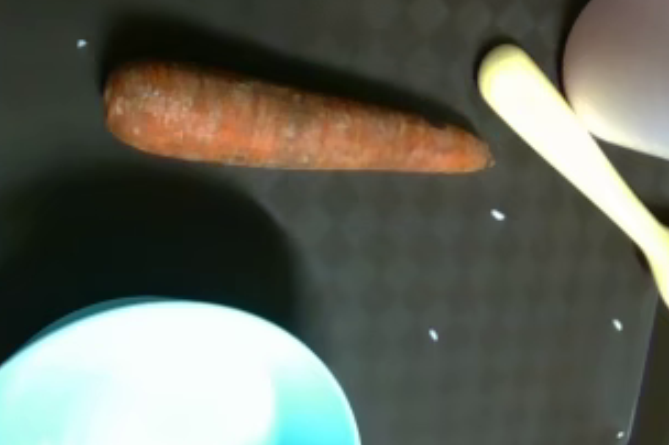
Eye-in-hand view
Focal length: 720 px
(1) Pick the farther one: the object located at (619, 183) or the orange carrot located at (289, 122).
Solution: The object located at (619, 183).
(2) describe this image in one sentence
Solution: A carrot lies on a dark surface with a light blue round object at lower left, a pale yellow handle-like item at right, a rounded whitish object in the top right corner and a few small white specks.
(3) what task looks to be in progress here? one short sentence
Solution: Not clear from this frame, but possibly picking up or moving the carrot.
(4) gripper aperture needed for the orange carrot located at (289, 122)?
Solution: 2.3 centimeters.
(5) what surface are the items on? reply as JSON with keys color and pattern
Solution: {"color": "dark grey", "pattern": "faint checkered or diamond"}
